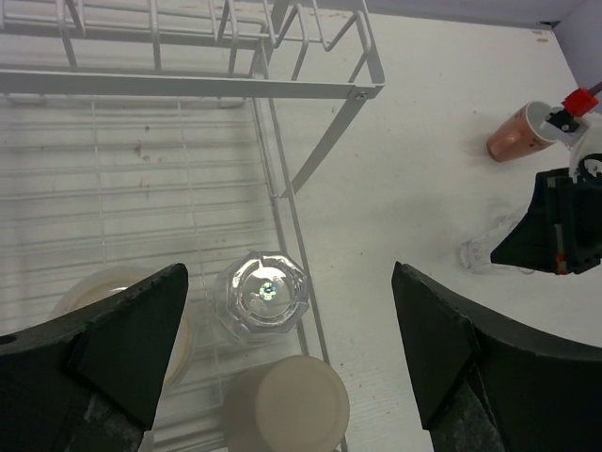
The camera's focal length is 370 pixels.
Quick one: depth of the point at (435, 369)? Reply in plain English. Looks like 103 millimeters.
Which is nearer in depth, the point at (381, 383) or the point at (7, 289)? Reply in plain English. The point at (7, 289), I think.
Tell me the distance from the viewpoint to the point at (562, 296). Reply in plain English. 546 millimeters, roughly.
nearer the camera? the point at (467, 46) or the point at (188, 246)
Reply in plain English. It's the point at (188, 246).
